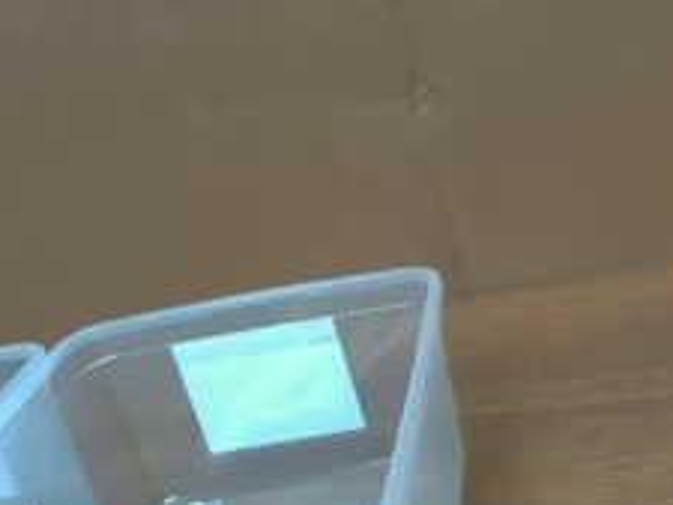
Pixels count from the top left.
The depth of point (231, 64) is 62.8 cm.
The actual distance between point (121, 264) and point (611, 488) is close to 40.4 cm.
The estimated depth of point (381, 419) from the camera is 48.6 cm.
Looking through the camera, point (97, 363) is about 49.4 cm away.
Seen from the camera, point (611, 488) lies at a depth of 41.9 cm.
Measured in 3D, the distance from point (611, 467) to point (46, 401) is 25.6 cm.
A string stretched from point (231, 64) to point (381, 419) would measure 25.6 cm.
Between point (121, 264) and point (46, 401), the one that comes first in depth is point (46, 401).
